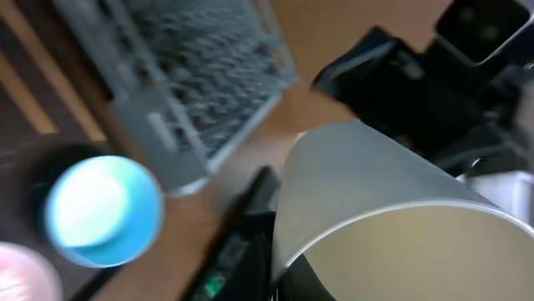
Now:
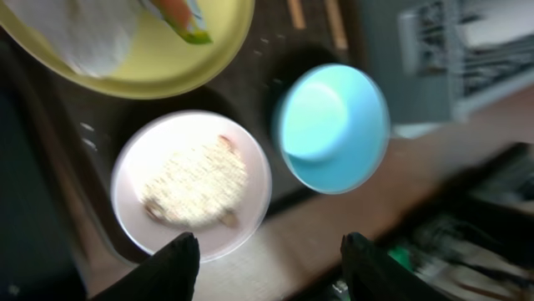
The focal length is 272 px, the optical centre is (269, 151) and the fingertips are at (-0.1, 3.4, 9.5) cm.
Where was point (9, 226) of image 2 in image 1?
out of view
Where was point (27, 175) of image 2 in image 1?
out of view
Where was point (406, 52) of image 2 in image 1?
[164, 139]
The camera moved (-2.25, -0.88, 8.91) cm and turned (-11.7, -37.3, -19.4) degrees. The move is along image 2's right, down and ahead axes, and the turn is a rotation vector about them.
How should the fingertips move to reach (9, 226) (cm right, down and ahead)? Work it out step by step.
Same point in image 1: out of view, so can't triangulate
Estimated depth ≈ 20.0 cm
Right of the camera ≈ -19.3 cm
Down from the camera ≈ 5.6 cm
From the fingertips = (right, down, depth) - fingertips = (-19.3, 5.6, 20.0) - (-0.1, 3.4, 9.5) = (-19.2, 2.2, 10.5) cm
Would closing now pinch that exact spot? no
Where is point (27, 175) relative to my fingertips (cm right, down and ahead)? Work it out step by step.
Same point in image 1: out of view, so can't triangulate
Estimated depth ≈ 20.0 cm
Right of the camera ≈ -18.0 cm
Down from the camera ≈ 1.8 cm
From the fingertips = (right, down, depth) - fingertips = (-18.0, 1.8, 20.0) - (-0.1, 3.4, 9.5) = (-17.9, -1.6, 10.5) cm
Would closing now pinch that exact spot? no
